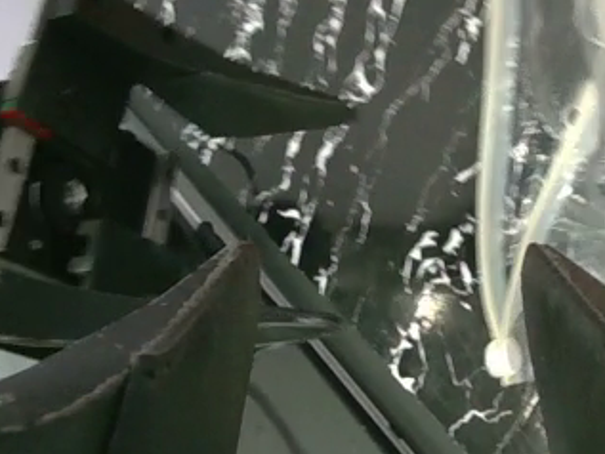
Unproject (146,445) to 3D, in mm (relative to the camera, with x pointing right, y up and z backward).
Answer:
(-16, -23, -86)

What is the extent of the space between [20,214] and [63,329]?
1.84 inches

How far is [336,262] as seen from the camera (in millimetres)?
482

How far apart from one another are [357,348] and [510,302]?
12.3cm

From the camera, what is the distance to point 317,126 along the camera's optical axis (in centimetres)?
32.2

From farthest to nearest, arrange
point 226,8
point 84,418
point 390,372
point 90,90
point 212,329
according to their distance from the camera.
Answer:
point 226,8, point 390,372, point 90,90, point 212,329, point 84,418

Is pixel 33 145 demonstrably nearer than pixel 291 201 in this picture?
Yes

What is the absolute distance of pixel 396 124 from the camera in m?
0.45

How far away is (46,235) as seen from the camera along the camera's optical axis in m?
0.28

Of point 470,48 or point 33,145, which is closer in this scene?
point 33,145

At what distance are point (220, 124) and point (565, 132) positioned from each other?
166 millimetres

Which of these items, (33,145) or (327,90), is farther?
(327,90)

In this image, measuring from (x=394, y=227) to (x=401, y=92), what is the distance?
0.08m

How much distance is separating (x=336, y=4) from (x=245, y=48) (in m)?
0.10

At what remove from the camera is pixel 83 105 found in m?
0.28

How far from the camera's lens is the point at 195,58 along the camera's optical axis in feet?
0.97

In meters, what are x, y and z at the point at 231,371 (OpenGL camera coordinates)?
(-0.011, -0.023, -0.125)

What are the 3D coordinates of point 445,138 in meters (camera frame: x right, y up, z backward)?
(0.082, 0.051, -0.418)

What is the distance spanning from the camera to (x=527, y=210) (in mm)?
372

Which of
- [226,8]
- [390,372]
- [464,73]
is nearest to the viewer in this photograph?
[464,73]

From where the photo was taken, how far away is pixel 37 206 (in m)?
0.28

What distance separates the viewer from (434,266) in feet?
1.38

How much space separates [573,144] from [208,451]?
0.940 feet
